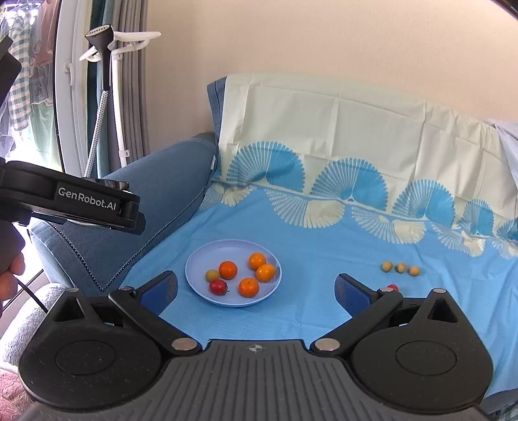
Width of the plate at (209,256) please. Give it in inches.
7.5
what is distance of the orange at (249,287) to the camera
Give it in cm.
43.0
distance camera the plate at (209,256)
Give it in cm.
51.9
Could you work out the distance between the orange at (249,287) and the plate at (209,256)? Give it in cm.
13.2
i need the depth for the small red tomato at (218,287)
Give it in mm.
429
